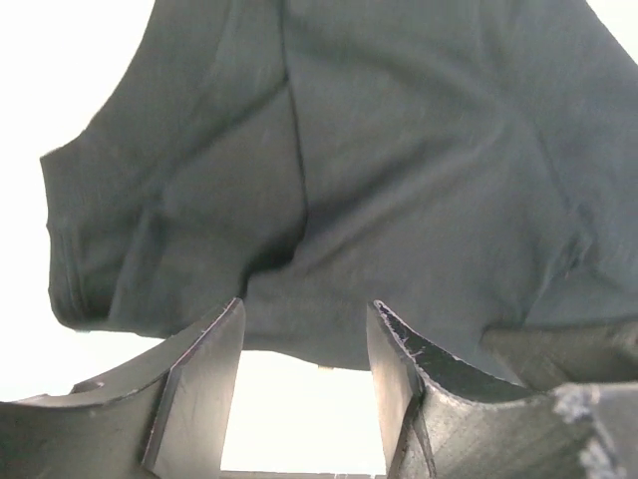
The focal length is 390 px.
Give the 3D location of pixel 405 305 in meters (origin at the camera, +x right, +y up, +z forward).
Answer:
(0.052, -0.041, 0.251)

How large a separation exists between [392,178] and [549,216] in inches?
4.83

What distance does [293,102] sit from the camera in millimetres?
179

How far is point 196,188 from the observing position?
182 millimetres

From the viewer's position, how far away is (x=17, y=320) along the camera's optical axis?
0.183 m

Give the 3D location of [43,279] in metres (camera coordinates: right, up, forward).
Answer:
(-0.131, -0.017, 0.179)

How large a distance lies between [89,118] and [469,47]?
0.178m

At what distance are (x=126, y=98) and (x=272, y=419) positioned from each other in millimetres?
210

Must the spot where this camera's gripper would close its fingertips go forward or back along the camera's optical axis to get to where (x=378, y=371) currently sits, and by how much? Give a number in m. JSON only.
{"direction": "back", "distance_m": 0.035}

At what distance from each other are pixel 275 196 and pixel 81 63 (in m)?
0.095

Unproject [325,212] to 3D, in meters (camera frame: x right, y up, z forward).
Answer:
(0.000, 0.016, 0.206)

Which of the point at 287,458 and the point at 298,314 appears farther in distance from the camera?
the point at 287,458

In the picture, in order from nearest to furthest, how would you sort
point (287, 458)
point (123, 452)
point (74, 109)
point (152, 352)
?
point (123, 452) < point (152, 352) < point (74, 109) < point (287, 458)

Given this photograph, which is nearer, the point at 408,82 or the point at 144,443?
the point at 144,443

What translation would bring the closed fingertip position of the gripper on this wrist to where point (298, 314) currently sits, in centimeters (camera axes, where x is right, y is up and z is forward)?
(-0.8, -1.8, 8.1)

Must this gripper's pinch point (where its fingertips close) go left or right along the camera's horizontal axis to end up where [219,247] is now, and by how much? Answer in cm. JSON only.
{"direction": "left", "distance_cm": 4.6}

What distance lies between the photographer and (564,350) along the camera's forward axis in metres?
0.216

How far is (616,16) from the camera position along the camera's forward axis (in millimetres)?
208

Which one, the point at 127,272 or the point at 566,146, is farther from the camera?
the point at 566,146

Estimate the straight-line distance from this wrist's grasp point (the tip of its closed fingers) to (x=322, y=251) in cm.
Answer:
7.1

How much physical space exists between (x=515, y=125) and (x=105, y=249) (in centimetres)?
22.4

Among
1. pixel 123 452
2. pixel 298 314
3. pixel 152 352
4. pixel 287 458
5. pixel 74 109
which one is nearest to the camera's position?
pixel 123 452

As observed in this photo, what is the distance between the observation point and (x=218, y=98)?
168 mm

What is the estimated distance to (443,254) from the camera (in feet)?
0.797

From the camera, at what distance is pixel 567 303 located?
11.61 inches

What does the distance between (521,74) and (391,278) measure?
0.439 feet

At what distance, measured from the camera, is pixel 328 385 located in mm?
262
